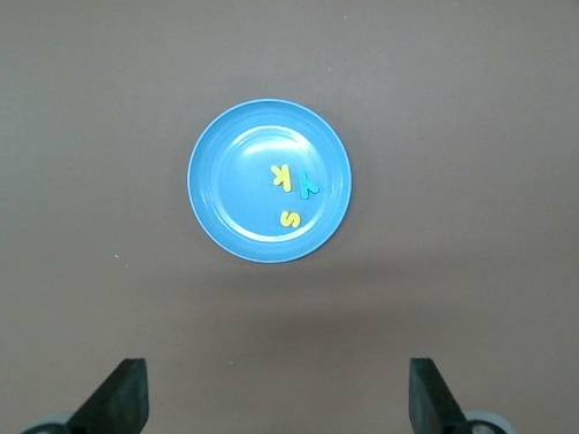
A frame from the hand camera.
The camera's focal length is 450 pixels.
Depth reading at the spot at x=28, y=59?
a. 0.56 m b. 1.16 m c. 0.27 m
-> a
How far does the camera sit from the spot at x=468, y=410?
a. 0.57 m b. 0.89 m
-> a
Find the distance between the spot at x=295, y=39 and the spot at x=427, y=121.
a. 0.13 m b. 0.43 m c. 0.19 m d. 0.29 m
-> c
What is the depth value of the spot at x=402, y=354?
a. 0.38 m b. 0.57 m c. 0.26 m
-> b
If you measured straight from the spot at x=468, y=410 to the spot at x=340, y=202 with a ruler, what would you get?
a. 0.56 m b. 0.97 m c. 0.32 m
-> c
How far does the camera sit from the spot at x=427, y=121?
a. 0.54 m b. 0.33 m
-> a
